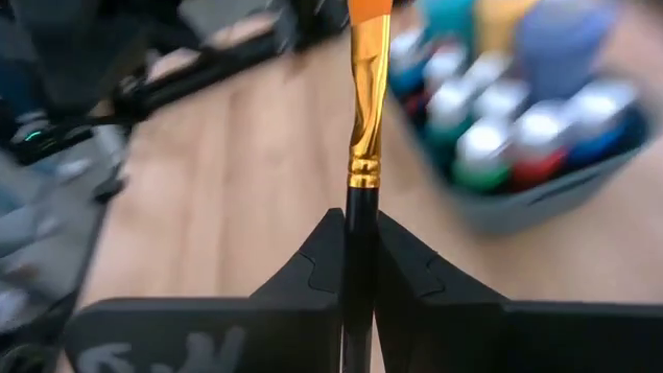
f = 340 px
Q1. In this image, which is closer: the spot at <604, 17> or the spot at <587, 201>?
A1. The spot at <604, 17>

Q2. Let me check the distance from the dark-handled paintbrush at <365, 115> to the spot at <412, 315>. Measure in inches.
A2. 2.0 inches

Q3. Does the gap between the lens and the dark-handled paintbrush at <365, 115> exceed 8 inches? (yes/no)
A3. No

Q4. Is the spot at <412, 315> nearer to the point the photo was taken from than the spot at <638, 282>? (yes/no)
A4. Yes

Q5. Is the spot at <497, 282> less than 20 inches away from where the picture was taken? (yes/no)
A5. Yes

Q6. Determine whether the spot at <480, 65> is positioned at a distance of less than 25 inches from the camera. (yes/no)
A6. Yes

